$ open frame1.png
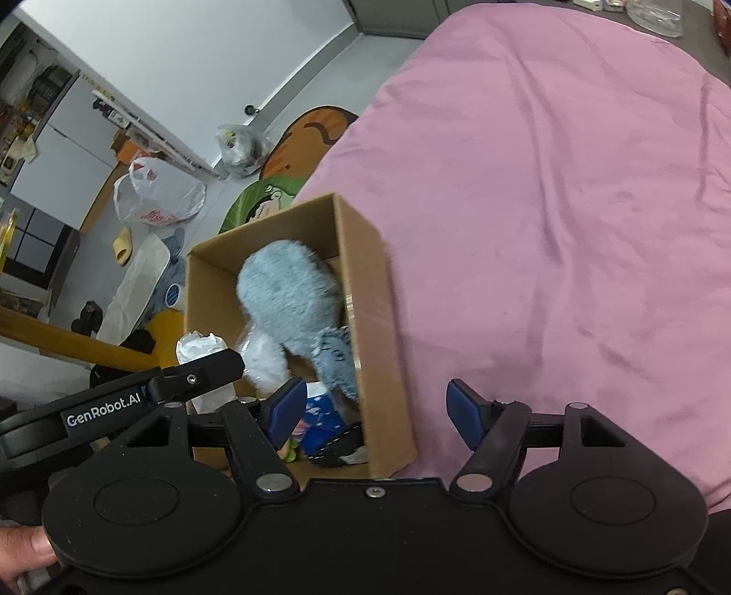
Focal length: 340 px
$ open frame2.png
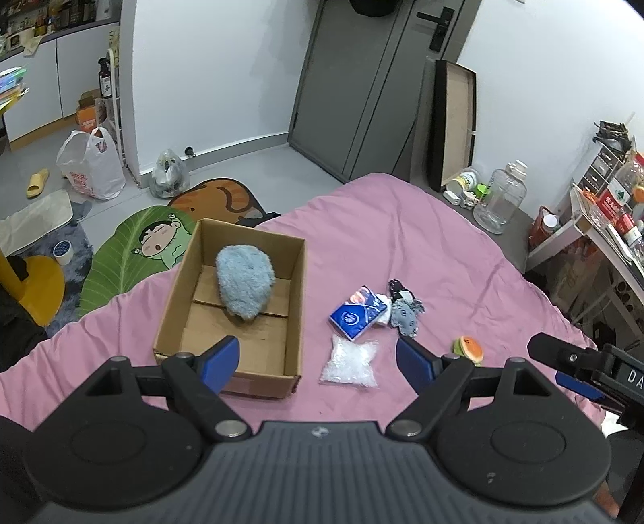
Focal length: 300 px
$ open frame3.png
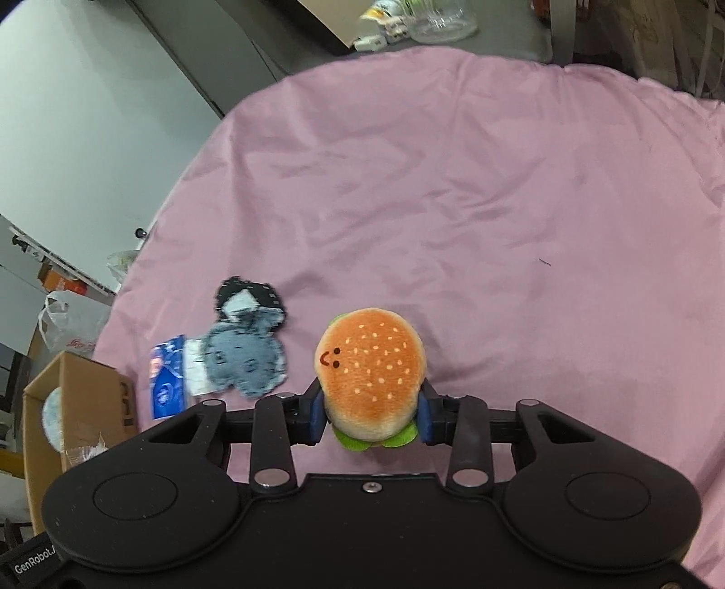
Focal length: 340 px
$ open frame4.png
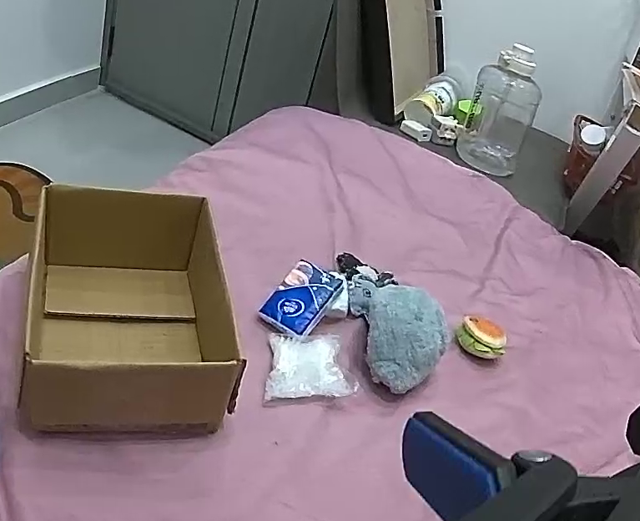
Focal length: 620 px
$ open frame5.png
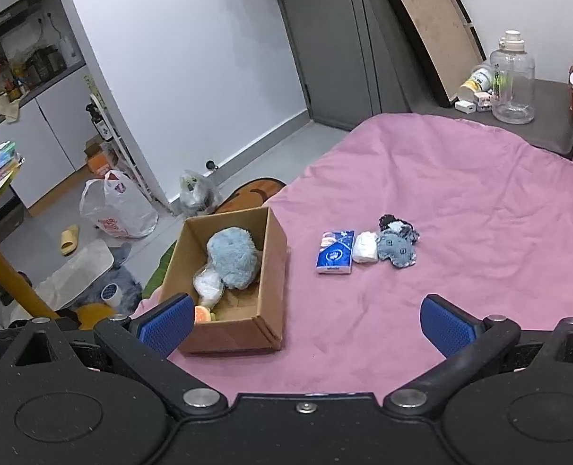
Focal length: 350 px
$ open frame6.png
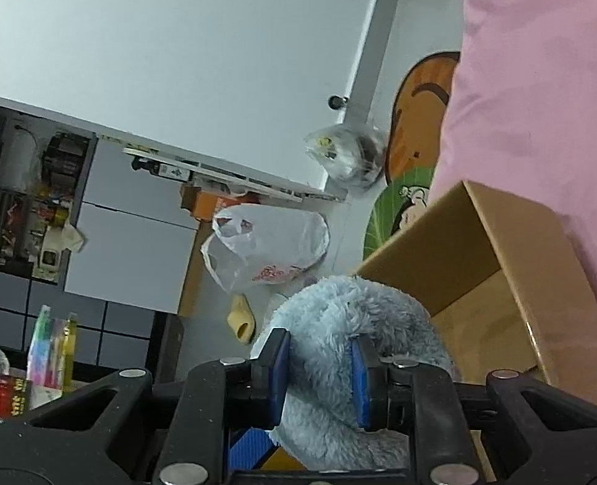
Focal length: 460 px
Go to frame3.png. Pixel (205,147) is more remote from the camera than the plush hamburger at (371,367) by 31.6cm.
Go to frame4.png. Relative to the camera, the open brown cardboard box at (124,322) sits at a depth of 54.4cm.
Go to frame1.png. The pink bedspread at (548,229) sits 25.9cm from the camera.
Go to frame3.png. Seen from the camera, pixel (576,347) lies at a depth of 16.5cm.
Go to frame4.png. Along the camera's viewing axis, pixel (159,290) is 58.4cm out.
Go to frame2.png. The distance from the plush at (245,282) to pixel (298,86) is 150.6cm.
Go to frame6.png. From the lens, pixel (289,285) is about 153.9cm away.
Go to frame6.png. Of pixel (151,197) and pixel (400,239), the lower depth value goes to pixel (400,239).
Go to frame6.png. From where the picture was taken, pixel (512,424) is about 7.0cm away.
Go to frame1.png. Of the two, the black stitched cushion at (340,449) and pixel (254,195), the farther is pixel (254,195).
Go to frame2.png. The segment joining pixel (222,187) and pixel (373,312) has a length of 113.3cm.
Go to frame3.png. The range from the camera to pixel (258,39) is 43.9cm.
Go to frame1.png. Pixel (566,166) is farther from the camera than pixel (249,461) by 20.4cm.
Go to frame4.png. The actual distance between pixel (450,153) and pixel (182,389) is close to 79.0cm.
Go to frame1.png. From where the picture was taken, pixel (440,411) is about 25.8cm away.
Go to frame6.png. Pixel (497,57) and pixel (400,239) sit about 19.0cm from each other.
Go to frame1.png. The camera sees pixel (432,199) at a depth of 31.2cm.
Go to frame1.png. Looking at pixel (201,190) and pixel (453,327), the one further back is pixel (201,190).
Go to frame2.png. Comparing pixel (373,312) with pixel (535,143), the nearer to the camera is pixel (373,312).
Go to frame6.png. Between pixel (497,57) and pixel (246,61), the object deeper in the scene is pixel (246,61).
